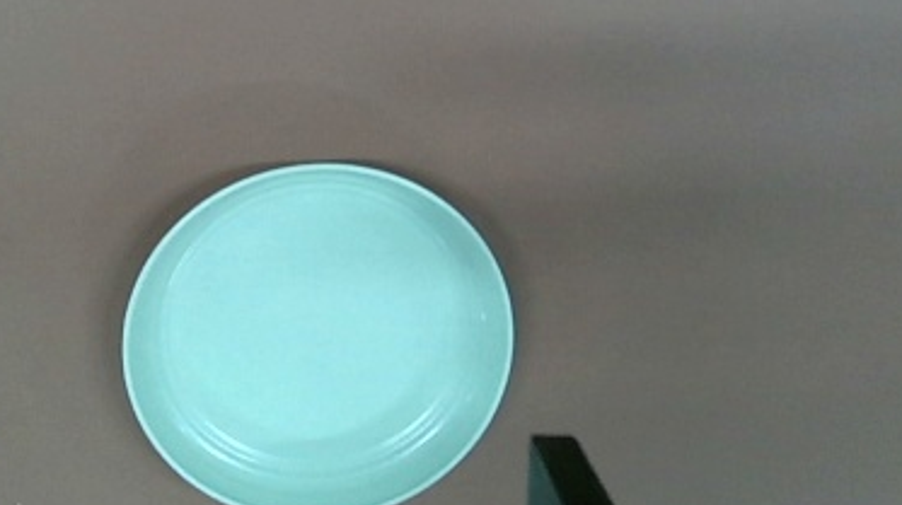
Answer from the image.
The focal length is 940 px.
(1) Distance, please: fingertips to the blue plate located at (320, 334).
Solution: 0.335m.
